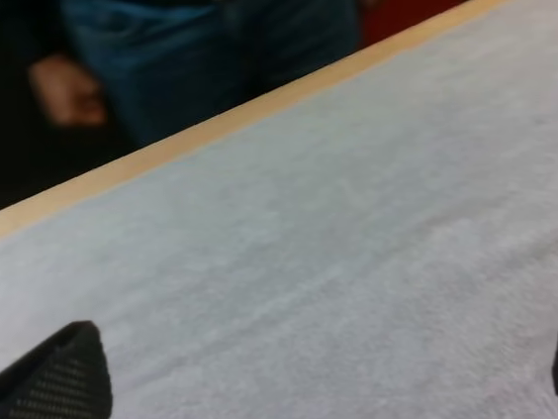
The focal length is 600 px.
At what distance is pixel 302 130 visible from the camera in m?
0.690

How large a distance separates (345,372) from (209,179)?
0.277 m

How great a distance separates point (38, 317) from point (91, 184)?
15.3cm

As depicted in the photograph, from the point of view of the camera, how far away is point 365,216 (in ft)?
1.917

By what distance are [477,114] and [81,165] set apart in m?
0.496

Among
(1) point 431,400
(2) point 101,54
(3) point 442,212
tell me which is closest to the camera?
(1) point 431,400

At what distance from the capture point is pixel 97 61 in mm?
734

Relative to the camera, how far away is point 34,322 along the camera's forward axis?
54.5cm

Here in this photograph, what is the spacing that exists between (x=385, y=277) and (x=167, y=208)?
0.805 ft

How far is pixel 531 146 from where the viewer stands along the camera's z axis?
1.988ft

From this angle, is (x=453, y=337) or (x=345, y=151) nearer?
(x=453, y=337)

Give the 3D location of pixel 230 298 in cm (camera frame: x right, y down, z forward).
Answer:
(-4.3, 7.9, 53.4)

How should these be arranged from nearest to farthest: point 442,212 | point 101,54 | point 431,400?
1. point 431,400
2. point 442,212
3. point 101,54

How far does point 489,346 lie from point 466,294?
51 mm

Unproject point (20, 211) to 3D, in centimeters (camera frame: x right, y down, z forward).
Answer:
(-26.7, 0.2, 63.5)

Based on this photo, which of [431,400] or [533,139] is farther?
[533,139]

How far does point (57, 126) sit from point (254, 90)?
0.254 metres

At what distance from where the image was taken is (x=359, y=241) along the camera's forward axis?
56.4 cm

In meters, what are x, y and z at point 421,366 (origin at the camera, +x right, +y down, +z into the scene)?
(0.111, 0.122, 0.466)

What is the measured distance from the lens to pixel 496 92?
0.673m

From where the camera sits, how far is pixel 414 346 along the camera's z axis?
480mm

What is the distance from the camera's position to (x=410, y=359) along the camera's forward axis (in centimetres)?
47.3
